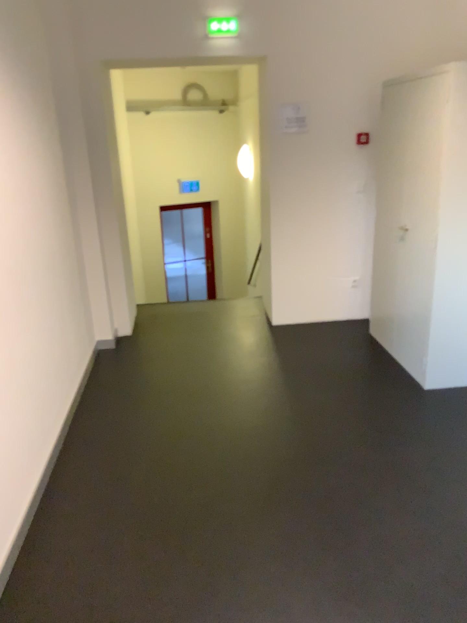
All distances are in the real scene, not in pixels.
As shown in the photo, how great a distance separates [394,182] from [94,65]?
2300mm

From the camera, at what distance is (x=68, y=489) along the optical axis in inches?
95.2

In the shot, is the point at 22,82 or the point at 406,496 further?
the point at 22,82

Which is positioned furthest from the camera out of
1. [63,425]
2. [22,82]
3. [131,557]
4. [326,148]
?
[326,148]

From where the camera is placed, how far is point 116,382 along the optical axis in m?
3.50

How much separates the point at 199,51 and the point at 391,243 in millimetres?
1985

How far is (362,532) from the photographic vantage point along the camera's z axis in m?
2.10

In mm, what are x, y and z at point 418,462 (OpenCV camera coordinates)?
(925, 785, 2531)

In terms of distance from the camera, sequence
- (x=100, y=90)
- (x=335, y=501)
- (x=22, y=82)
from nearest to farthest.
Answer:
(x=335, y=501), (x=22, y=82), (x=100, y=90)

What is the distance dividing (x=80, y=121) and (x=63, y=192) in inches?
26.7

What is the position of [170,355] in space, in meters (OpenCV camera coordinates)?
(-0.48, 0.39, 3.92)

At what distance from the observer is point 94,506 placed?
2.30 metres

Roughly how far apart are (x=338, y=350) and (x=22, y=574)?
2.61 m

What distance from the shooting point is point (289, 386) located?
336 centimetres

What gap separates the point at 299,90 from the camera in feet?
12.7

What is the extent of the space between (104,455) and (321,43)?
324 cm

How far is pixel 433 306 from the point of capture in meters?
3.03

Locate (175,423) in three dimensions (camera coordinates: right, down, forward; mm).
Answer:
(-334, 692, 2965)

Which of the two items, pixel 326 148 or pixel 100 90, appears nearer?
pixel 100 90

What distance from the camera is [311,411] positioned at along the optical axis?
10.0ft

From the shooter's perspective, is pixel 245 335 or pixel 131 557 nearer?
pixel 131 557

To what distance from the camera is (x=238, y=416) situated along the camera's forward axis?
303 cm

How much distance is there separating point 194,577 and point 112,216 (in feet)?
9.65
